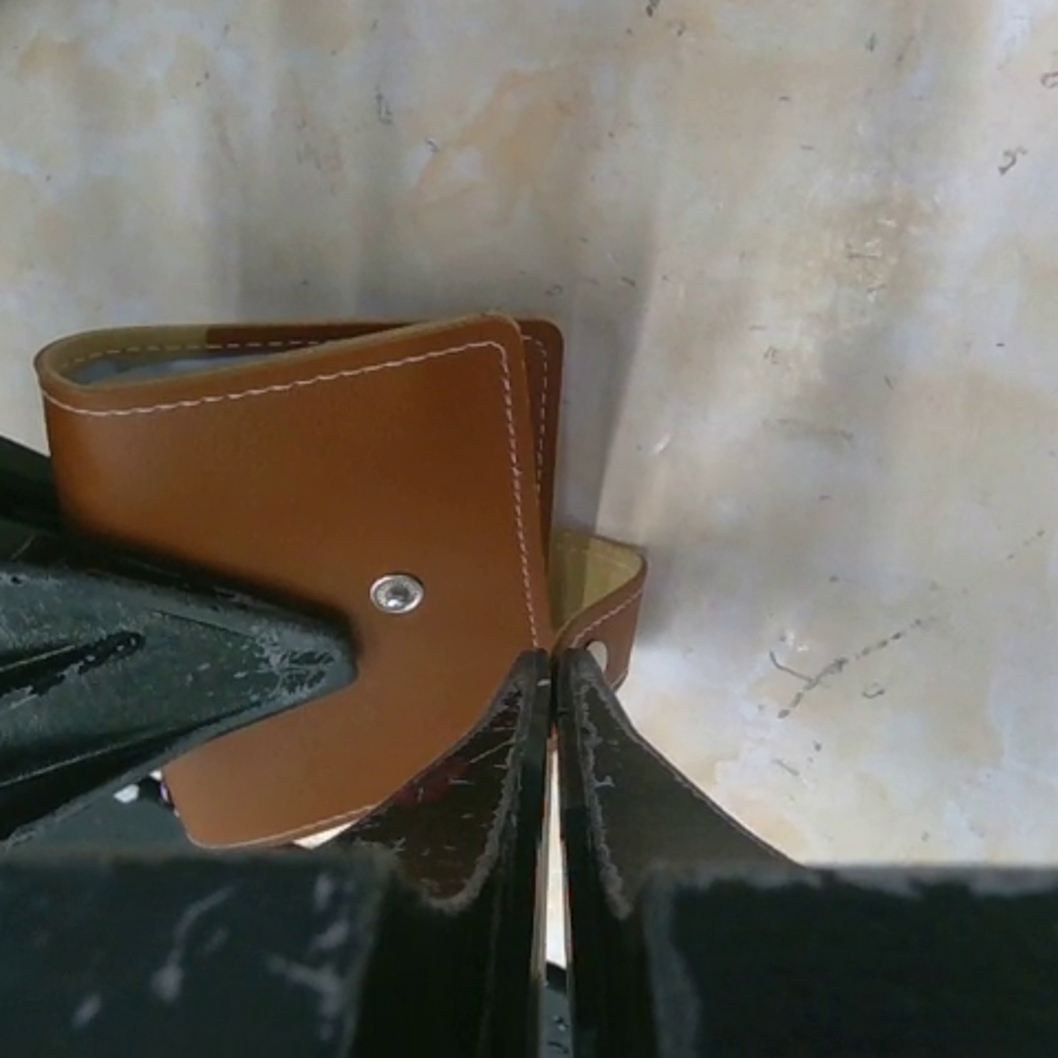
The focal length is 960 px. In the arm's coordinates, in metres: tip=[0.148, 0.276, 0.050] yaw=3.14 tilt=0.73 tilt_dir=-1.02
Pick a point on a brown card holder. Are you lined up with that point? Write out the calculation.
Brown card holder: pixel (318, 457)
Going straight down, the gripper lands at: (629, 608)
Offset right in the picture ≈ -0.031 m
Offset up in the picture ≈ 0.034 m
Picture right, in the arm's axes = (cos(yaw), sin(yaw)) = (cos(3.14), sin(3.14)) = (-1.000, 0.002)
Picture up, in the arm's axes = (-sin(yaw), cos(yaw)) = (-0.002, -1.000)
Move = offset right · picture right + offset up · picture up = -0.031 · (-1.000, 0.002) + 0.034 · (-0.002, -1.000) = (0.031, -0.034) m
Goal = tip + move = (0.148, 0.276) + (0.031, -0.034) = (0.179, 0.242) m
Distance to move = √(0.031² + (-0.034)²) = 0.046 m
Lined up (within 0.02 m)? 0.046 ≥ 0.02, so no
